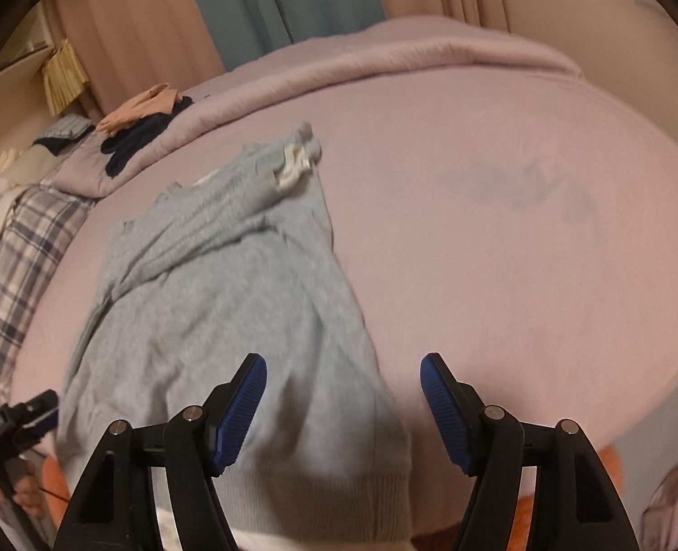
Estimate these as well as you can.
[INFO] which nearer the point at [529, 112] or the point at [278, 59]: point at [529, 112]
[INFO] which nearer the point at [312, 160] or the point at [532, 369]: point at [532, 369]
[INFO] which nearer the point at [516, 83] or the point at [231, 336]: point at [231, 336]
